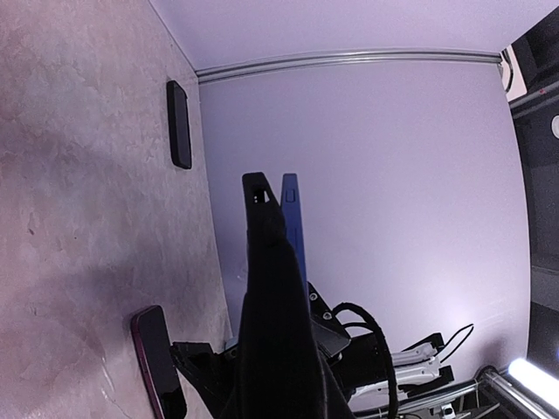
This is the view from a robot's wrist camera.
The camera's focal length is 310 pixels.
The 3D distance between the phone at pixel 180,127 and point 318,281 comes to 51.1 cm.
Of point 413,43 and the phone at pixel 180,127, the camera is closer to the phone at pixel 180,127.
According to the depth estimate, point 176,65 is 52.9 cm from the camera.
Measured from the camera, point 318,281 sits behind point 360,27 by 14.9 cm.
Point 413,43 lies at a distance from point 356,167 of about 39.5 cm.
